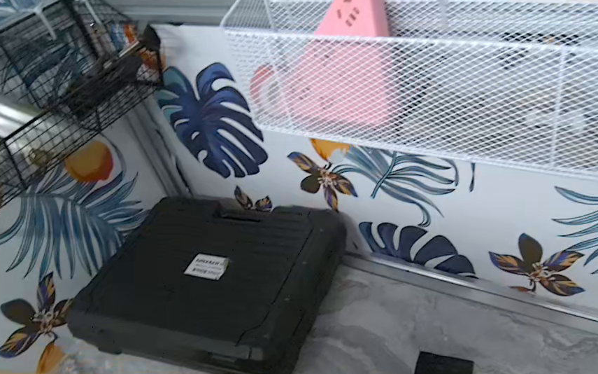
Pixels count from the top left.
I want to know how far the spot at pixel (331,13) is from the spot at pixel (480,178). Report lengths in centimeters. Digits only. 27.5
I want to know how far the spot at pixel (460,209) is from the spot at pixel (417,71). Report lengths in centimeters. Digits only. 30.9
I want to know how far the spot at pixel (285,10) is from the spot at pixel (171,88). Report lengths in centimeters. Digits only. 34.6
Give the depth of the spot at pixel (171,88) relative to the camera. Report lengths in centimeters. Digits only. 84.4
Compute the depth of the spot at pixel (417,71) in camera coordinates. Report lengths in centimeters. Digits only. 39.5
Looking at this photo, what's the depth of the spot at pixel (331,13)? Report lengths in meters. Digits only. 0.483
